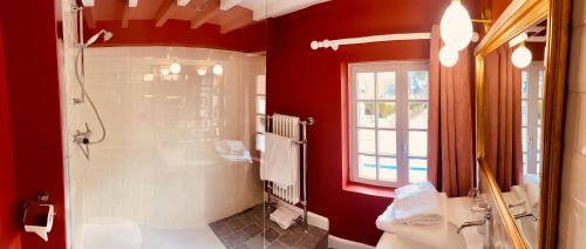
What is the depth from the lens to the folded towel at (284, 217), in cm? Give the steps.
Opposite edges: (275, 209), (294, 223)
Real span across the line of sight ~ 21.6 cm
Span in the image = sqrt((294 - 275)**2 + (223 - 209)**2) = 24 px
Focal length ~ 310 px
Distance = focal length * real span / span in the image = 310 * 21.6 / 24 = 279.0 cm
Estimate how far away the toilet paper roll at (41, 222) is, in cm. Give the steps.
Opposite edges: (44, 203), (44, 241)
Real span across the line of sight ~ 13.8 cm
Span in the image = 241 - 203 = 38 px
Distance = focal length * real span / span in the image = 310 * 13.8 / 38 = 112.6 cm
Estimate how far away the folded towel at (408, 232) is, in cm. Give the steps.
Opposite edges: (375, 221), (448, 222)
Real span across the line of sight ~ 36.9 cm
Span in the image = sqrt((448 - 375)**2 + (222 - 221)**2) = 73 px
Distance = focal length * real span / span in the image = 310 * 36.9 / 73 = 156.7 cm
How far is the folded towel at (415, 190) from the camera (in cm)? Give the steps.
Opposite edges: (394, 193), (433, 186)
Real span across the line of sight ~ 23.8 cm
Span in the image = sqrt((433 - 394)**2 + (193 - 186)**2) = 40 px
Distance = focal length * real span / span in the image = 310 * 23.8 / 40 = 184.4 cm
